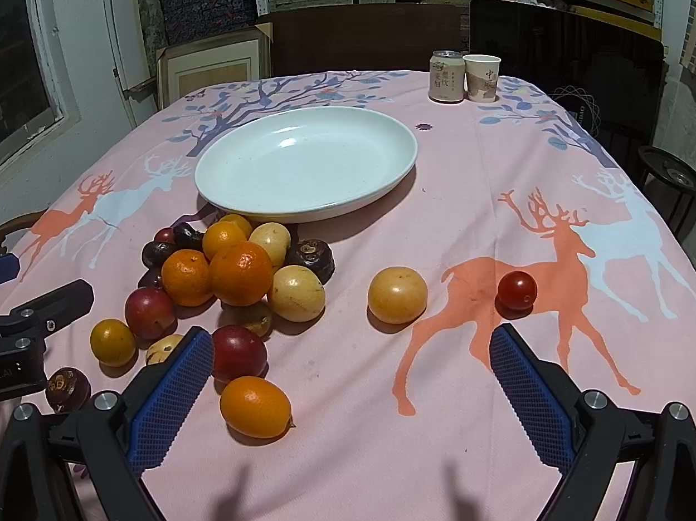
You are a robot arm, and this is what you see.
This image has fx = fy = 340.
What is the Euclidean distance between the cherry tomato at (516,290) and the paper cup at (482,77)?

468 mm.

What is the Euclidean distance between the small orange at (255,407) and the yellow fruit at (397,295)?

116 mm.

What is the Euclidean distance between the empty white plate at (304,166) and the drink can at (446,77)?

327 mm.

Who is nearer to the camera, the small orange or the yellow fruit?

The small orange.

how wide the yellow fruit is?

41 mm.

